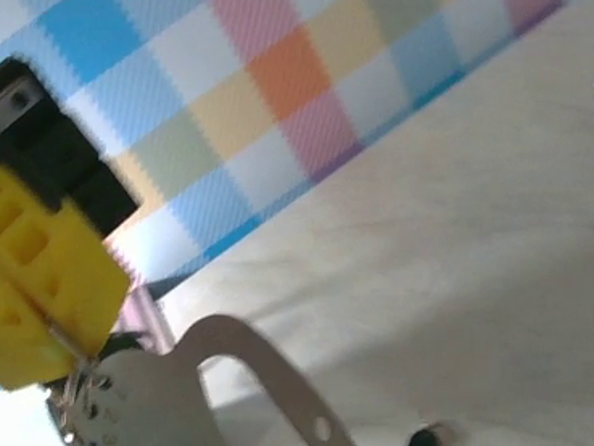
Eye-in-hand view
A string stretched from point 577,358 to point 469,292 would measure 11.4cm.
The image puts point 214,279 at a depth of 75.4cm.
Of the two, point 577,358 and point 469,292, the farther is point 469,292.
